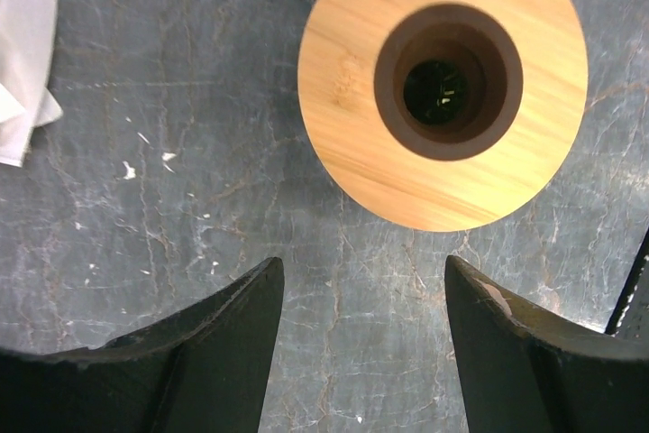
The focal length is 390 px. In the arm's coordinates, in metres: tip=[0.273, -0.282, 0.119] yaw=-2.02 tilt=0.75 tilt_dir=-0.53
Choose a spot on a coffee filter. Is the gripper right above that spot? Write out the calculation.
Coffee filter: at (11, 73)
Spot straight below the gripper: (351, 224)
Offset right in the picture ≈ -0.183 m
Offset up in the picture ≈ 0.089 m
Picture right, in the arm's axes = (cos(yaw), sin(yaw)) = (cos(-2.02), sin(-2.02)) = (-0.434, -0.901)
Picture up, in the arm's axes = (-sin(yaw), cos(yaw)) = (0.901, -0.434)
Move = offset right × picture right + offset up × picture up = -0.183 × (-0.434, -0.901) + 0.089 × (0.901, -0.434) = (0.160, 0.126) m
Goal = tip + move = (0.273, -0.282) + (0.160, 0.126) = (0.433, -0.156) m
Distance to move = √(0.160² + 0.126²) = 0.204 m
Lined up (within 0.02 m)? 0.204 ≥ 0.02, so no
